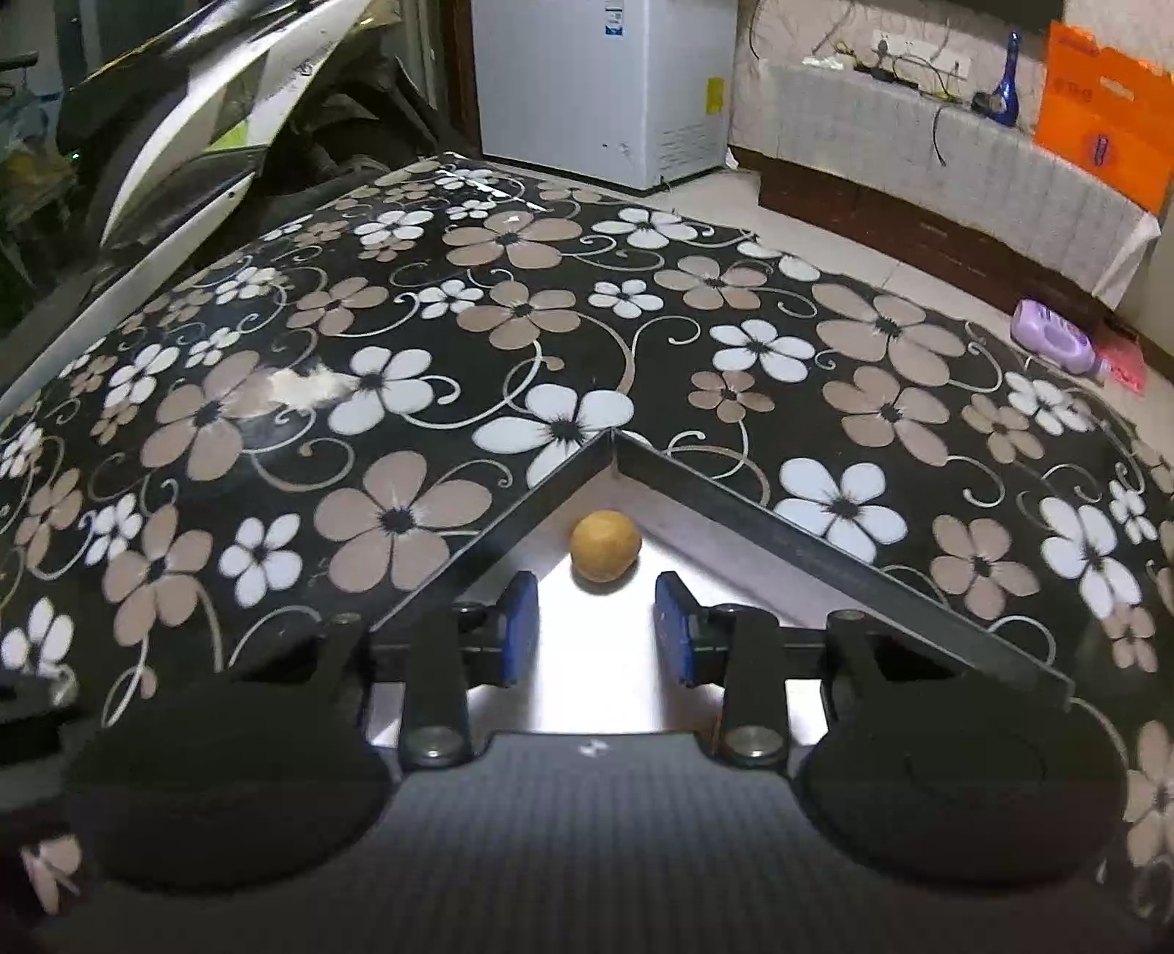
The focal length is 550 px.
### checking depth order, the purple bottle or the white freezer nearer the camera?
The purple bottle.

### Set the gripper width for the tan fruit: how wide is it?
Around 2.4cm.

